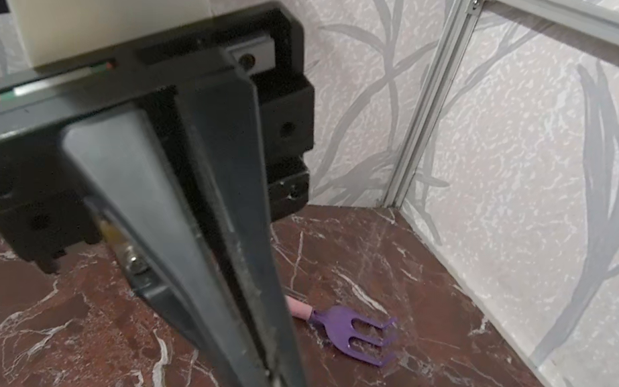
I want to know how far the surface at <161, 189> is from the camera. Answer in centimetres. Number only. 10.3
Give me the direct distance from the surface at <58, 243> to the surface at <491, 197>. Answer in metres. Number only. 0.702
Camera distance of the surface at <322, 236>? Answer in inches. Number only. 29.0
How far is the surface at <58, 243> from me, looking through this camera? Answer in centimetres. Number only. 13.8
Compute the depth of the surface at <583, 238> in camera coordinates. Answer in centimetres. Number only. 60.0
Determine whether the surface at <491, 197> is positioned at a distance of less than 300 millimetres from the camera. no
